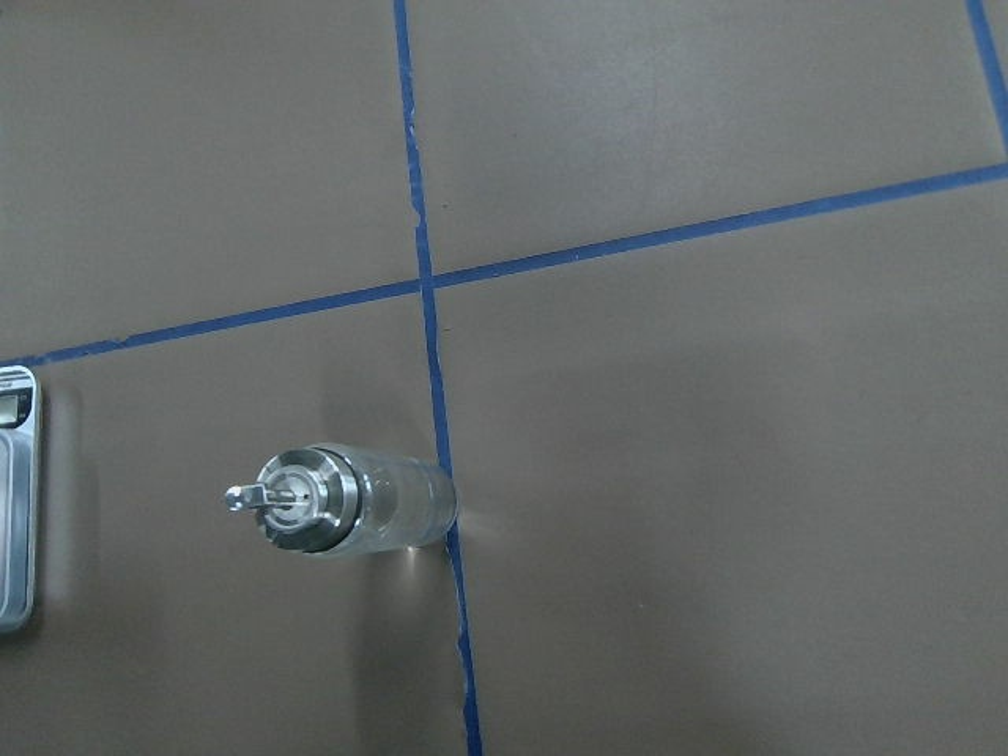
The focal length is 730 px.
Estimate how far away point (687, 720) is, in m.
0.46
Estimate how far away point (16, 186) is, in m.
0.64
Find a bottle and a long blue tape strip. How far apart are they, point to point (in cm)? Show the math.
Bottle: pixel (326, 500), depth ≈ 35.2 cm
Long blue tape strip: pixel (470, 709), depth ≈ 48.7 cm
Offset across the image ≈ 17.5 cm
Depth offset = 48.7 - 35.2 = 13.5 cm
Total distance = √(offset across the image² + depth offset²) = √(17.5² + 13.5²) = 22.1 cm
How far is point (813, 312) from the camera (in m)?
0.48
